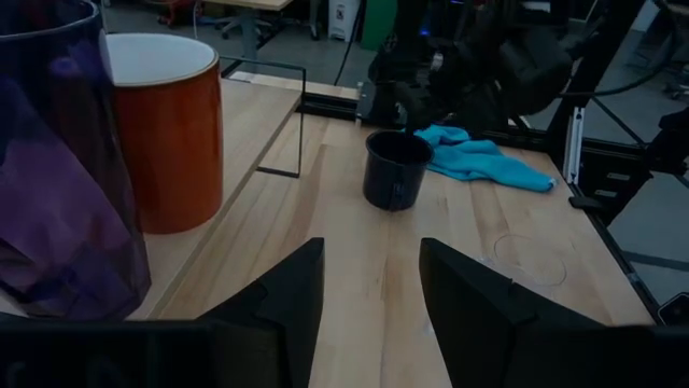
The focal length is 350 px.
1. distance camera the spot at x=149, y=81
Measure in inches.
Maybe 7.3 in.
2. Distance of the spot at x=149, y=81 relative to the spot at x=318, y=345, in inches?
Around 11.3 in.
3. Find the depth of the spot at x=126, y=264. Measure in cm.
Close to 17.5 cm.
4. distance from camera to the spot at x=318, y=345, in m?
It's 0.360 m away.
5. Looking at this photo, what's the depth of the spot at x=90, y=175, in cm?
Approximately 13.6 cm.
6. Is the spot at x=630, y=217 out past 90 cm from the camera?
yes
